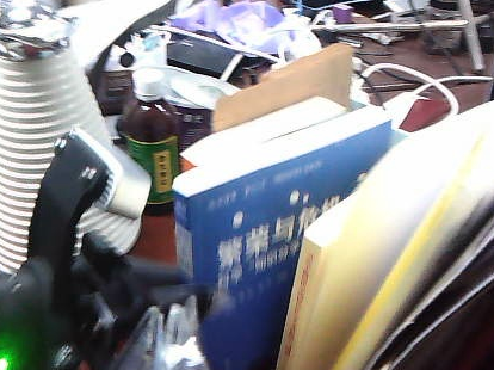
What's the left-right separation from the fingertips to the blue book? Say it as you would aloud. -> One inch to the right.
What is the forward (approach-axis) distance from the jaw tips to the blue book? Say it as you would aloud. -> Eight inches.
